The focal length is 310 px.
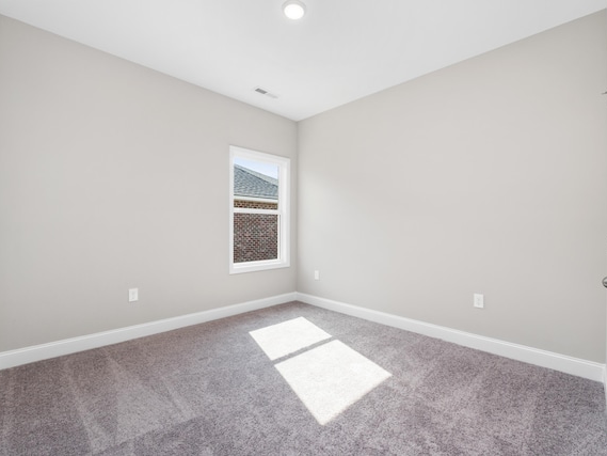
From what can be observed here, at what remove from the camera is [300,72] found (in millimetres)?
3090

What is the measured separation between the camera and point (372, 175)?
3.53 meters

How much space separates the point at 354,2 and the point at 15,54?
8.52 ft

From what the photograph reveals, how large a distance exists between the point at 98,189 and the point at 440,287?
3.29m

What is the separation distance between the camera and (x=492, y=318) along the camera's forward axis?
8.52ft

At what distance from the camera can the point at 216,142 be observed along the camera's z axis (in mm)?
3625

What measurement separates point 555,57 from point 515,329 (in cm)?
216

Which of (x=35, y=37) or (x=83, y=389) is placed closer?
(x=83, y=389)

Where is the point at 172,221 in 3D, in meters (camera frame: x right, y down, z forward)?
(-1.38, -0.07, 3.29)

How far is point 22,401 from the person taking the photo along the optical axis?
1.96 metres

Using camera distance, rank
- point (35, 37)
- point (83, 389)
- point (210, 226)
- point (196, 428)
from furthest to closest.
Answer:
point (210, 226) > point (35, 37) > point (83, 389) > point (196, 428)

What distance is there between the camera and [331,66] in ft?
9.73

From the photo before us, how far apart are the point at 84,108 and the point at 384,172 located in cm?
293

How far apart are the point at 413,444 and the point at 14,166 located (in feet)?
10.8

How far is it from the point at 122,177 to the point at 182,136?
772 millimetres

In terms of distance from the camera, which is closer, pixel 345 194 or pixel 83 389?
pixel 83 389

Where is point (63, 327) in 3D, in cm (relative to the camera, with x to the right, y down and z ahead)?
(-201, 83, 265)

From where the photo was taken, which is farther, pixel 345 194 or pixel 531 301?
pixel 345 194

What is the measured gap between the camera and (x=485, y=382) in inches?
83.0

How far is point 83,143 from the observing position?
274 cm

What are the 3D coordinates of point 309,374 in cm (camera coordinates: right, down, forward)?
(5, 108, 227)

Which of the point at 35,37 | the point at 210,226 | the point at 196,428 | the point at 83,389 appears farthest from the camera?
the point at 210,226

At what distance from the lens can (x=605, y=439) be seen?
151 cm
